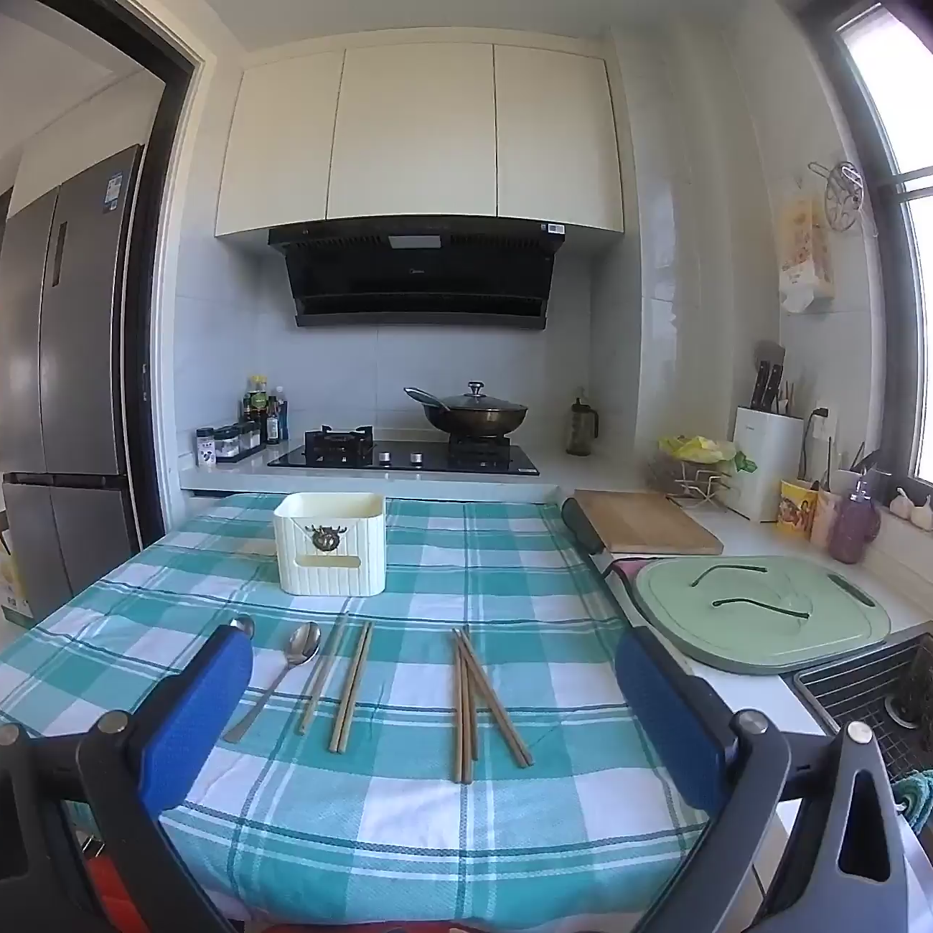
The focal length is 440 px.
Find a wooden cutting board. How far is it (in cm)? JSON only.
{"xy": [632, 522], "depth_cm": 72.1}
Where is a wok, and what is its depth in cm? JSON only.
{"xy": [469, 416], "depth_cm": 118.8}
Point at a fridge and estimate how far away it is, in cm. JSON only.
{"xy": [58, 402], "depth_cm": 100.3}
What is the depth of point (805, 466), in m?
0.727
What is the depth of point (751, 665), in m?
0.331
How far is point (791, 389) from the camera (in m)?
0.768
